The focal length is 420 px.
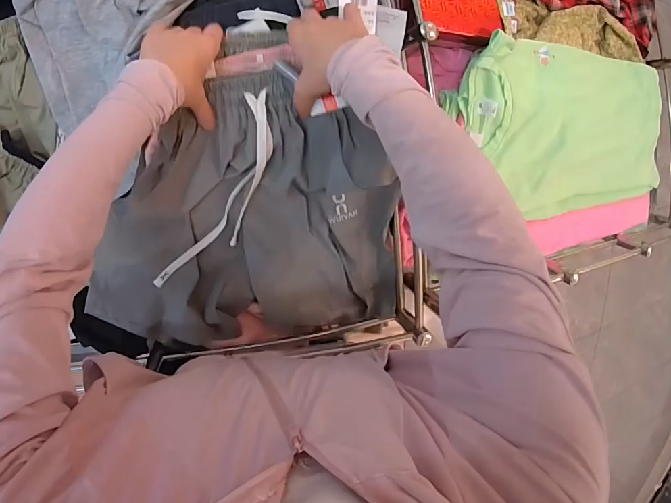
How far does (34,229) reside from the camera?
0.772 feet

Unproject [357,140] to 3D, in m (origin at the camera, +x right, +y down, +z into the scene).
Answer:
(0.026, -0.121, 0.444)

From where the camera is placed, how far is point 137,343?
1.824 ft

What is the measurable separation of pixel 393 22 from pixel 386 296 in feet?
1.236

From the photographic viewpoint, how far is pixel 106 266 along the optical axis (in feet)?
1.702

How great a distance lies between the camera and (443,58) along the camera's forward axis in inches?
22.77

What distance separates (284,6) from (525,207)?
46.7cm

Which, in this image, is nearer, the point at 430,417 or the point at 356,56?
the point at 430,417

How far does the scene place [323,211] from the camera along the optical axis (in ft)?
1.821

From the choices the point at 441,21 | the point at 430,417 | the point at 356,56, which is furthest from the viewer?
the point at 441,21

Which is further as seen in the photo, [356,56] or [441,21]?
[441,21]

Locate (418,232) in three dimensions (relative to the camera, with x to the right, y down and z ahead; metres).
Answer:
(0.079, -0.017, 0.387)

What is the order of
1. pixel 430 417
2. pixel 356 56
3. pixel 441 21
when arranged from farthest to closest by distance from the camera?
pixel 441 21 > pixel 356 56 > pixel 430 417

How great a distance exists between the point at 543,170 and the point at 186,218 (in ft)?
1.813

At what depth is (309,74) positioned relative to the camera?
370 mm

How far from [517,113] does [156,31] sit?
1.694ft

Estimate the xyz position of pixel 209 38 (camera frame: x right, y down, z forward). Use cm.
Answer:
(-12.2, -21.9, 36.9)

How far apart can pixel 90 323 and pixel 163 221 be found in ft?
0.647

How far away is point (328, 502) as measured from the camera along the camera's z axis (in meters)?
0.201

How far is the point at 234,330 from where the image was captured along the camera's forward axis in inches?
22.66

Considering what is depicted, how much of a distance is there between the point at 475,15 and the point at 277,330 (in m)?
0.534

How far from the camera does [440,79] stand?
589 millimetres
